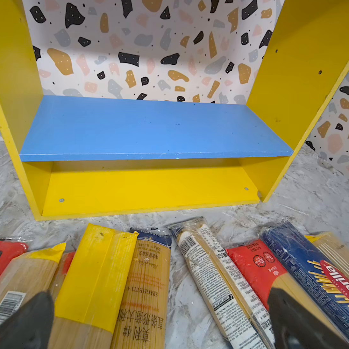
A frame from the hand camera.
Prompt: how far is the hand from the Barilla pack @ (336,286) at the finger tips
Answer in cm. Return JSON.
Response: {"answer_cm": 39.5}

